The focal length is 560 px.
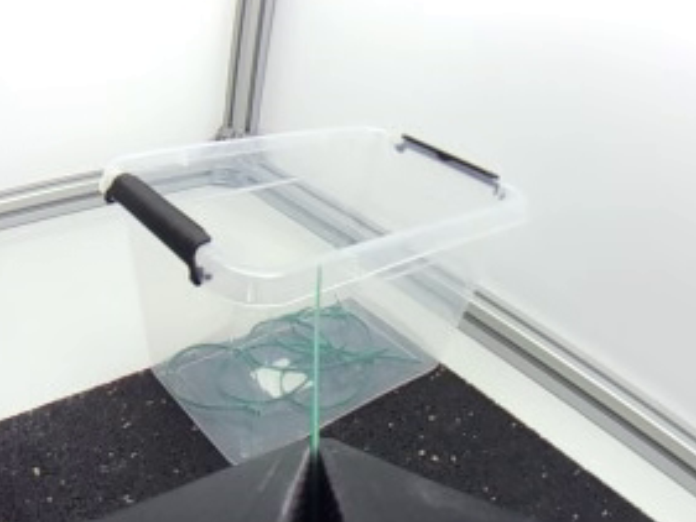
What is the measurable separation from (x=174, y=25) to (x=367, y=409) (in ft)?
1.92

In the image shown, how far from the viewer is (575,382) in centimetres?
51.4

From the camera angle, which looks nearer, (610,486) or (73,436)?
(73,436)

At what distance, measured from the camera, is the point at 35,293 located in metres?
0.52

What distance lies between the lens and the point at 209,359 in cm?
33.8

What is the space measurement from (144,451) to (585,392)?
0.41 meters

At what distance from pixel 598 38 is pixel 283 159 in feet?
1.04

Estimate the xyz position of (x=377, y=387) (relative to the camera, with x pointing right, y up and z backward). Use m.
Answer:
(0.025, -0.104, -0.457)

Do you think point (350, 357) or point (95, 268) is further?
point (95, 268)

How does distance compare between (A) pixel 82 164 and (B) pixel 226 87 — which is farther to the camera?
(B) pixel 226 87

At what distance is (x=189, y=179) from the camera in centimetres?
41.1

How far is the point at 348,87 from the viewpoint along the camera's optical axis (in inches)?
27.90

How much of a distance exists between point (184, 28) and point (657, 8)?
60.3 cm

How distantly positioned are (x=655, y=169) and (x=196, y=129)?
25.20 inches

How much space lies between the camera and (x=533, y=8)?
506 mm

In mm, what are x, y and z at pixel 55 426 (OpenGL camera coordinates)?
(-217, -121, -366)

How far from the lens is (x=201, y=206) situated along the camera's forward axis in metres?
0.43

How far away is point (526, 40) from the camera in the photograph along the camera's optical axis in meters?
0.52

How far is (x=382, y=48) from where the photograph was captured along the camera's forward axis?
0.65 m

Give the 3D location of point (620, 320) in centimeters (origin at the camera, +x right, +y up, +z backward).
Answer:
(27.1, -5.5, -51.2)

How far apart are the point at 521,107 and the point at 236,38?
0.45 metres

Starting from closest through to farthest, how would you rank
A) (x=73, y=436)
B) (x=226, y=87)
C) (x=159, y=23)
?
(x=73, y=436)
(x=159, y=23)
(x=226, y=87)

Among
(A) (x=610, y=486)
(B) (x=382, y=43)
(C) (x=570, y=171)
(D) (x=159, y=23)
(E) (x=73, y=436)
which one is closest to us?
(E) (x=73, y=436)
